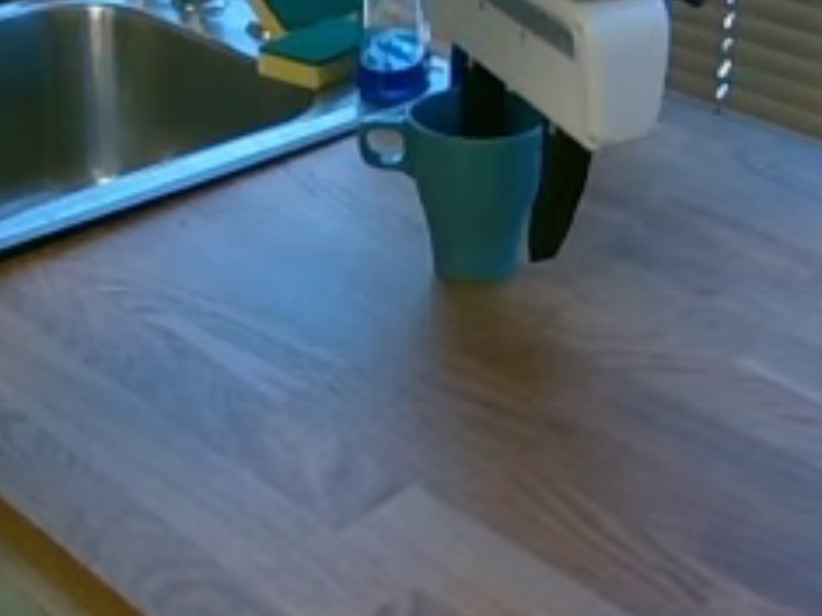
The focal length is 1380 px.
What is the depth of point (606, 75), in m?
0.648
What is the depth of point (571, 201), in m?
0.744
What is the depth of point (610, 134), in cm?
66.5
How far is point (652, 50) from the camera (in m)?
0.654
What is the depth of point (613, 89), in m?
0.653
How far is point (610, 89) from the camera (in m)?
0.653
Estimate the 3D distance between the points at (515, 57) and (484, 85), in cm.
6.5
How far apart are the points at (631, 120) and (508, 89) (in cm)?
14.3
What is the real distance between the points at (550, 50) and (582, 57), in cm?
3.6
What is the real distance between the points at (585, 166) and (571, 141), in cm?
2.6
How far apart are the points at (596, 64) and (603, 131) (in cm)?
3.4
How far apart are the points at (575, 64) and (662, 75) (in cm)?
4.2
